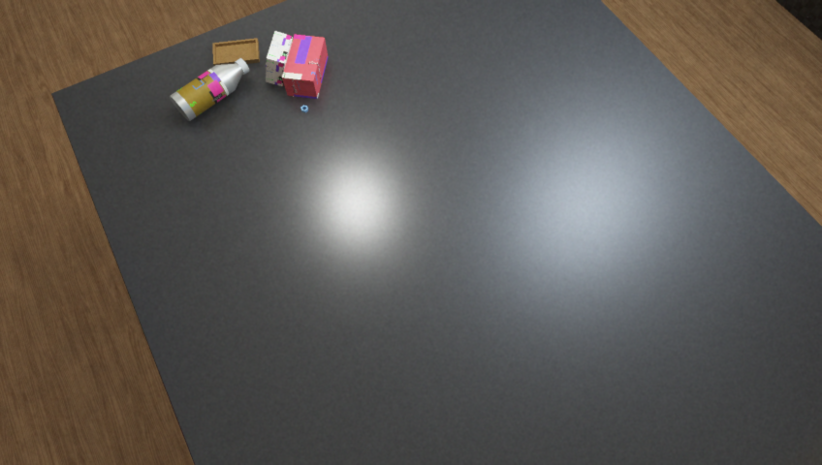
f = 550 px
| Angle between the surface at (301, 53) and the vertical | 90 deg |
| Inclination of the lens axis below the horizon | 66 deg |
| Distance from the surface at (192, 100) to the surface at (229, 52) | 174 millimeters |
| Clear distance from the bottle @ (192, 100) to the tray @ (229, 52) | 21 millimeters |
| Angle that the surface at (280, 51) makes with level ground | 15 deg |
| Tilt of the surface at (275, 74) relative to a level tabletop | 90 deg |
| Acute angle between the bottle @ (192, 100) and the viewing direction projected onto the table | 44 deg |
